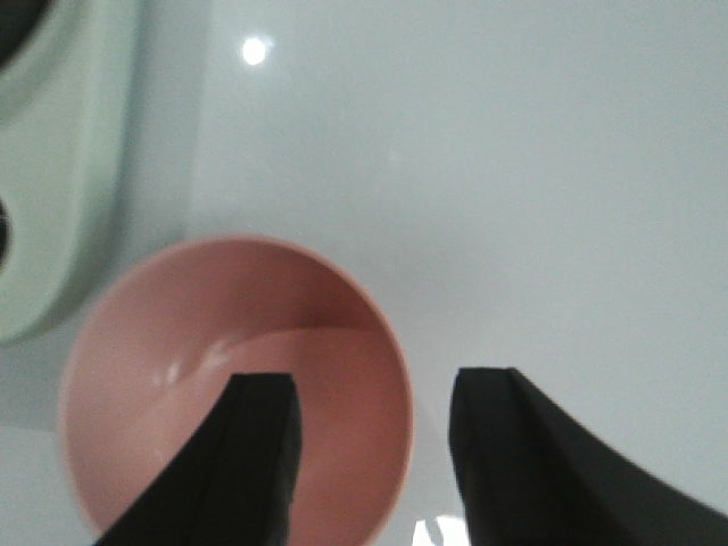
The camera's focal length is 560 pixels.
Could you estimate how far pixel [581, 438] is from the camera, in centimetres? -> 8.1 centimetres.
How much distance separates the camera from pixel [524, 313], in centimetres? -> 26.3 centimetres.
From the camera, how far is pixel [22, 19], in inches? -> 8.4 inches.
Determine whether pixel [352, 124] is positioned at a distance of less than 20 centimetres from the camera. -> No.
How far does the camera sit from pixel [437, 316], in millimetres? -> 264 millimetres.
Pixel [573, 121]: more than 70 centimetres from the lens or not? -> No.
